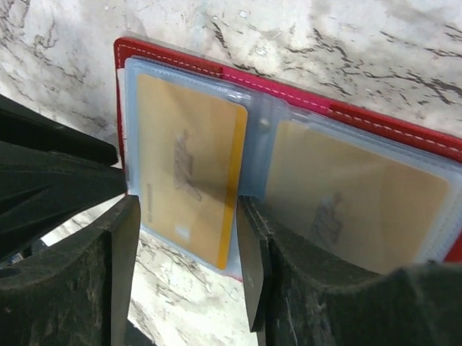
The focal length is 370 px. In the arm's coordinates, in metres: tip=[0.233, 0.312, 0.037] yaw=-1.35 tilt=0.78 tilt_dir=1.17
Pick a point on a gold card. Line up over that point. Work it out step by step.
Gold card: at (191, 123)
Going straight down, the gripper lands at: (207, 190)
Offset right in the image ≈ -0.007 m
Offset up in the image ≈ 0.029 m
Image right, in the arm's axes = (cos(yaw), sin(yaw)) = (cos(-1.35), sin(-1.35)) = (0.219, -0.976)
Image up, in the arm's axes = (-sin(yaw), cos(yaw)) = (0.976, 0.219)
Move = offset right · image right + offset up · image up = -0.007 · (0.219, -0.976) + 0.029 · (0.976, 0.219) = (0.027, 0.013) m
Target = tip + move = (0.233, 0.312) + (0.027, 0.013) = (0.260, 0.325) m
Distance to move = √(0.027² + 0.013²) = 0.030 m
Lined up before moving (within 0.02 m)? 0.030 ≥ 0.02, so no
